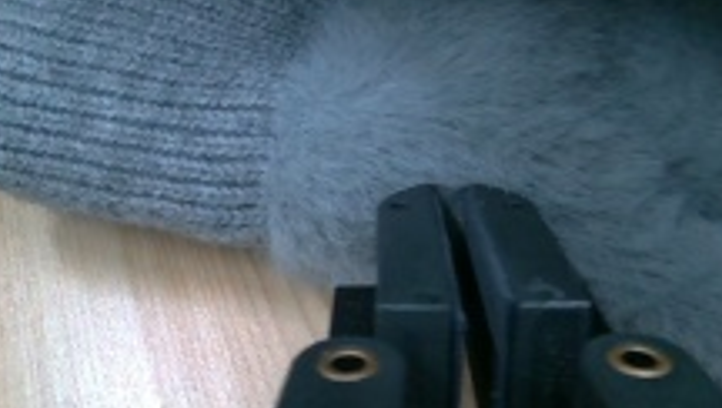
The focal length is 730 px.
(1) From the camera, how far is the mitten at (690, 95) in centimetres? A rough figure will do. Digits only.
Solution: 11
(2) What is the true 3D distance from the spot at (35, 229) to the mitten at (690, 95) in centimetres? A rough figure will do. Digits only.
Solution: 12
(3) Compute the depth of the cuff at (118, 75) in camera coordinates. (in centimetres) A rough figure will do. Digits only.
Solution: 11
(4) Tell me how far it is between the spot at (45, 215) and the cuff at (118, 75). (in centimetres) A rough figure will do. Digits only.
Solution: 5
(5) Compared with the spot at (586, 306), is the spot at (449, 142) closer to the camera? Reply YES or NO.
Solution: NO
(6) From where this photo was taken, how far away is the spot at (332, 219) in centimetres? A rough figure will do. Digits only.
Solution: 10
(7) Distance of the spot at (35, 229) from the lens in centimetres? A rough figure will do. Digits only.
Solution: 15
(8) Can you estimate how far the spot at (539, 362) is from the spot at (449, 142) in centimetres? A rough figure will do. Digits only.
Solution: 4
